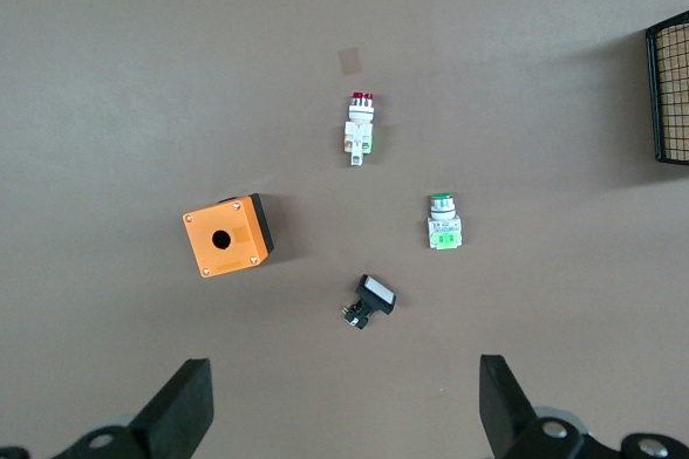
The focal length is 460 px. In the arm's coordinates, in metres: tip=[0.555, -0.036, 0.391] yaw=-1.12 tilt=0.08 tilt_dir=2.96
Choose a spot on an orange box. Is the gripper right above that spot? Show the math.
Orange box: pixel (229, 231)
Spot straight below the gripper: (385, 196)
Offset right in the picture ≈ -0.172 m
Offset up in the picture ≈ -0.028 m
Picture right, in the arm's axes = (cos(yaw), sin(yaw)) = (cos(-1.12), sin(-1.12)) = (0.436, -0.900)
Picture up, in the arm's axes = (-sin(yaw), cos(yaw)) = (0.900, 0.436)
Move = offset right × picture right + offset up × picture up = -0.172 × (0.436, -0.900) + (-0.028) × (0.900, 0.436) = (-0.100, 0.143) m
Target = tip + move = (0.555, -0.036) + (-0.100, 0.143) = (0.455, 0.107) m
Length of the move = √((-0.100)² + 0.143²) = 0.174 m
Lined up (within 0.02 m)? 0.174 ≥ 0.02, so no
